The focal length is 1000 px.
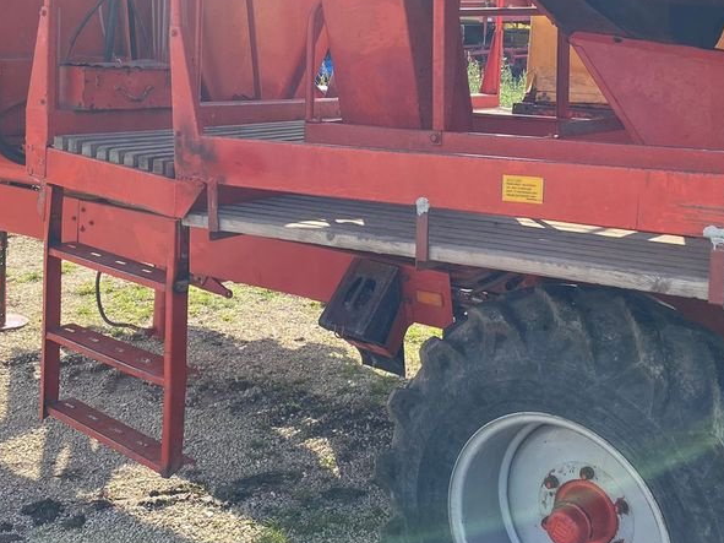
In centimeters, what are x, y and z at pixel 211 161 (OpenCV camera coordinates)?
(-46, -34, 306)

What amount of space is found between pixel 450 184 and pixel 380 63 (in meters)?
0.61

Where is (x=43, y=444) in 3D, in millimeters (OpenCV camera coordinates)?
(-1390, 747, 4453)

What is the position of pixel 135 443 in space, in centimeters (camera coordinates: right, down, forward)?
(-78, 58, 349)

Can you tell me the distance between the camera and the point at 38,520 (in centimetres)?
377

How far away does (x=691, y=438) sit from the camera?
2258 millimetres

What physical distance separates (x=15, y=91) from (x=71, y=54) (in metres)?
0.28

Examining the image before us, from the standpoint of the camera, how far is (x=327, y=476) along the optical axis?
13.5ft

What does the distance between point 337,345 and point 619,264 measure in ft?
11.7

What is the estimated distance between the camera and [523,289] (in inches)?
105

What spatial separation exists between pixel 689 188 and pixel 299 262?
1.51 meters

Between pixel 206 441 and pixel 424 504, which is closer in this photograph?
pixel 424 504

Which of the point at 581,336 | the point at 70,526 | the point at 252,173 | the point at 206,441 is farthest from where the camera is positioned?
the point at 206,441

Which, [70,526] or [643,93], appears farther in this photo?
[70,526]

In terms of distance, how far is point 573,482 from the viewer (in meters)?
2.61

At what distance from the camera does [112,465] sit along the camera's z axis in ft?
13.8

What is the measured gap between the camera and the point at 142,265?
3690mm

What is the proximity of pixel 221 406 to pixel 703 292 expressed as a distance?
3.11 meters

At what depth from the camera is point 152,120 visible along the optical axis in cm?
422

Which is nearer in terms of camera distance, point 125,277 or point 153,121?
point 125,277

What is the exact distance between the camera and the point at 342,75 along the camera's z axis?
10.2 feet

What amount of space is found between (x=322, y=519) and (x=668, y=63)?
6.81 feet

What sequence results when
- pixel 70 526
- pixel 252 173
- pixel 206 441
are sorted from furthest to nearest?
pixel 206 441 → pixel 70 526 → pixel 252 173
